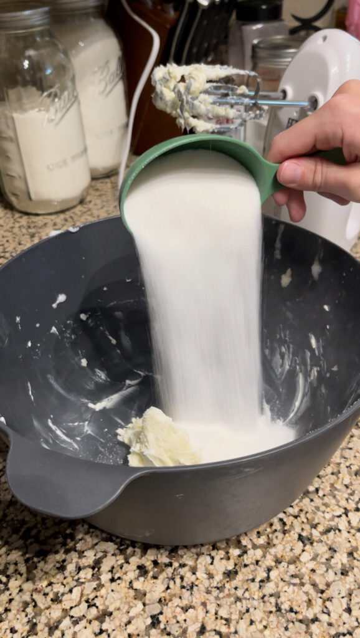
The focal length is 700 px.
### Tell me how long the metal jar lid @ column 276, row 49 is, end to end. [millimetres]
Approximately 59mm

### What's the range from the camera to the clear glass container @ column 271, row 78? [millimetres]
Approximately 796mm

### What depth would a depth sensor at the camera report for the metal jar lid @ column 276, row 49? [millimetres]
Approximately 777mm

